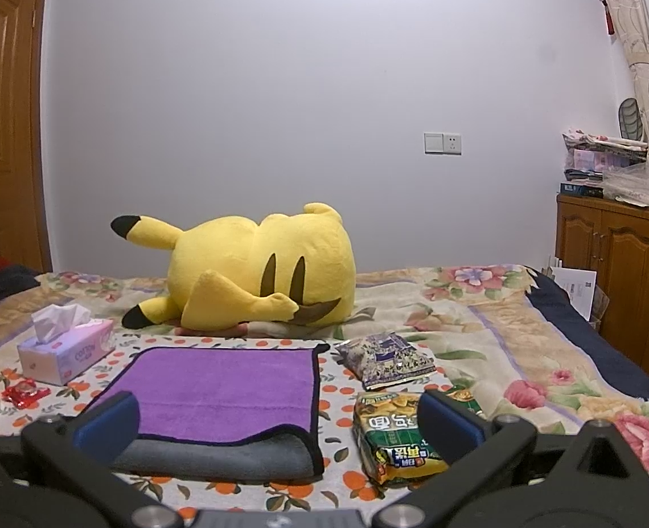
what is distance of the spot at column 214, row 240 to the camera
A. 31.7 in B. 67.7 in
A.
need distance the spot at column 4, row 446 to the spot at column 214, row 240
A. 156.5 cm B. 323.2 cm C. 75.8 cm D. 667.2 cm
C.
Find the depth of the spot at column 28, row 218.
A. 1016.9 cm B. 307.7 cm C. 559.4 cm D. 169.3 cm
D.
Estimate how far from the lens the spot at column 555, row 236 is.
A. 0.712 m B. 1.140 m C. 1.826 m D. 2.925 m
C.
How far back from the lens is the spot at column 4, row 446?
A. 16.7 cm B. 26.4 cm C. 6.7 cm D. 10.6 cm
C.
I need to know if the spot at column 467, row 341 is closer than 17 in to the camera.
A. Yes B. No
B.
